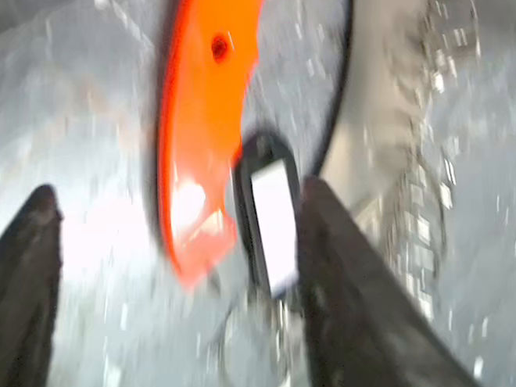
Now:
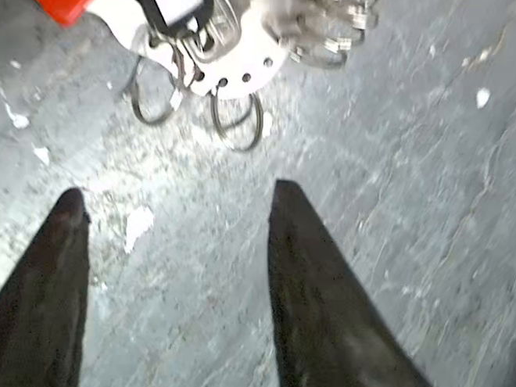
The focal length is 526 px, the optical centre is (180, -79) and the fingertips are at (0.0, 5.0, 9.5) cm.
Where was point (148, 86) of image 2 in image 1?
[233, 342]
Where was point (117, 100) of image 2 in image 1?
[203, 355]
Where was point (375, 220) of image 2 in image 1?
out of view
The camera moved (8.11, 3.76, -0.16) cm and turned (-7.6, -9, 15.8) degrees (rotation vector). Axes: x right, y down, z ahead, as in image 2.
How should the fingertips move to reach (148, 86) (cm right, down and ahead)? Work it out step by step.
Match in image 1: (233, 342)
Lens distortion: small
Without the rotation = (233, 342) rotated by (7.6, 9, -15.8) degrees = (409, 215)
Shift in x = 409 - 148 = 261 px
Pixels from centre = 409 - 180 = 229 px
Depth = (focal length × move right - pixels from centre × move ahead) / shift = (526 × 8.11 - 229 × (-0.16)) / 261 = (4265.86 - (-36.64)) / 261 = 4302.5 / 261 = 16.5 cm
Right of the camera ≈ -1.0 cm
Down from the camera ≈ 4.9 cm
Offset = (right, down, depth) - fingertips = (-1.0, 4.9, 16.5) - (0.0, 5.0, 9.5) = (-1.0, -0.1, 7.0) cm
Would the fingertips close on that exact spot? no
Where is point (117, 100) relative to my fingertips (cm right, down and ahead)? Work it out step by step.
Match in image 1: (203, 355)
Lens distortion: small
Without the rotation = (203, 355) rotated by (7.6, 9, -15.8) degrees = (383, 230)
Shift in x = 383 - 117 = 266 px
Pixels from centre = 383 - 180 = 203 px
Depth = (focal length × move right - pixels from centre × move ahead) / shift = (526 × 8.11 - 203 × (-0.16)) / 266 = (4265.86 - (-32.48)) / 266 = 4298.34 / 266 = 16.2 cm
Right of the camera ≈ -1.9 cm
Down from the camera ≈ 5.2 cm
Offset = (right, down, depth) - fingertips = (-1.9, 5.2, 16.2) - (0.0, 5.0, 9.5) = (-1.9, 0.2, 6.7) cm
Would the fingertips close on that exact spot? no
